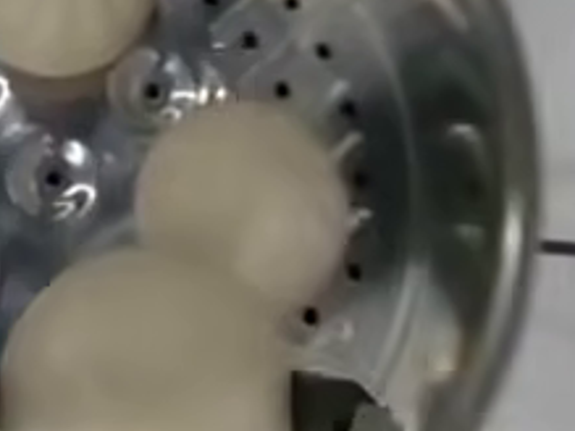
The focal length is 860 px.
**What depth does the camera see the steamer at 447,40 at? (Unit: cm)**
About 30.0 cm

**Could you check which is nearer to the camera, pixel 526,379 or pixel 232,161?**
Pixel 232,161

**Checking: how far is pixel 552,350 from my camera right now? (Unit: cm)**
About 52.1 cm

**Of the two, pixel 542,398 and pixel 431,253, which is closest to the camera?**
Pixel 431,253

**What's the camera's distance to pixel 555,363? (Unit: cm)**
About 52.0 cm

**How far is the steamer at 447,40 from pixel 552,350? (Unit: cm)**
About 27.3 cm

**In this picture, how far from the camera is pixel 258,56? (Unit: cm)**
About 33.6 cm

**Could you tell me how far apart pixel 258,56 and pixel 555,363 really are? (Unit: cm)**
About 27.9 cm

